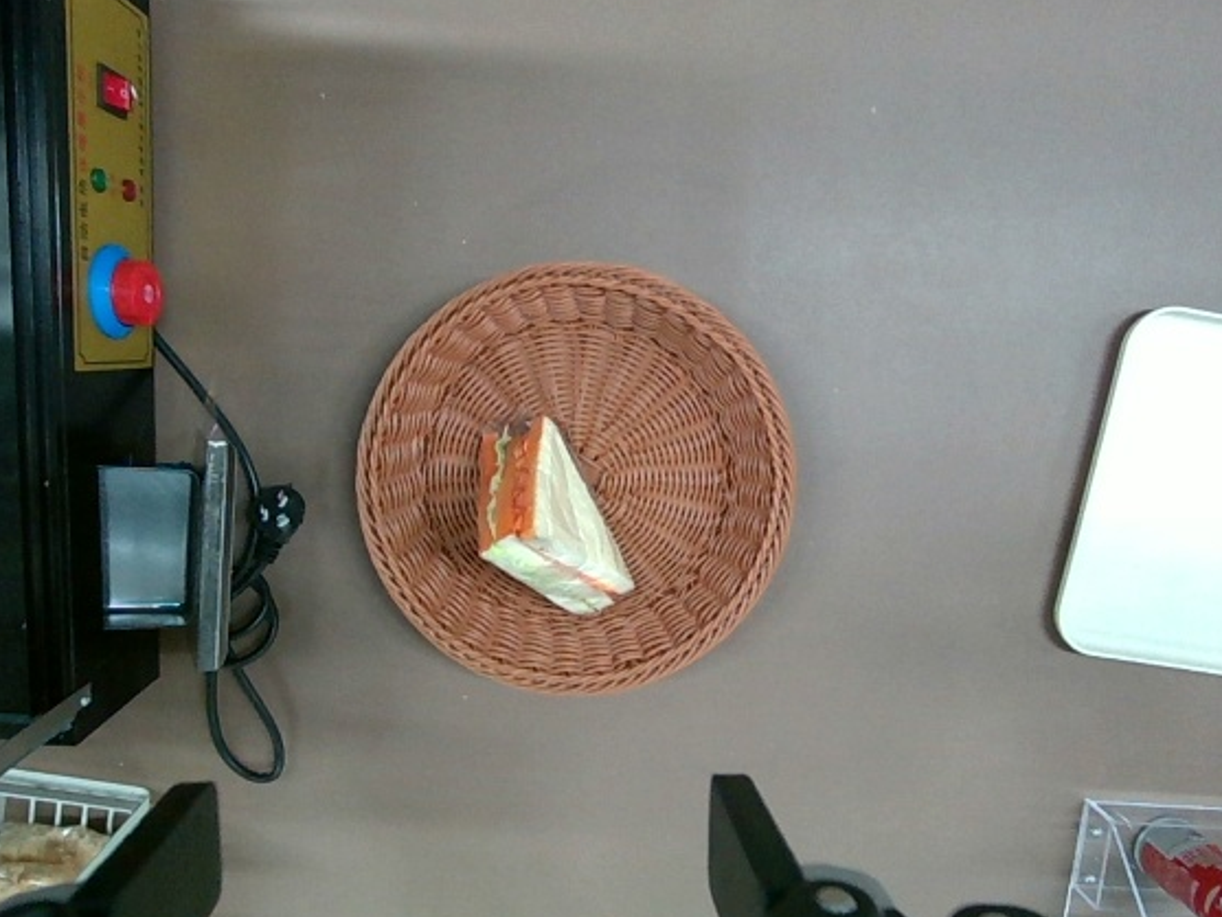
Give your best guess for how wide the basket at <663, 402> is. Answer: The basket at <663, 402> is approximately 11.5 in in width.
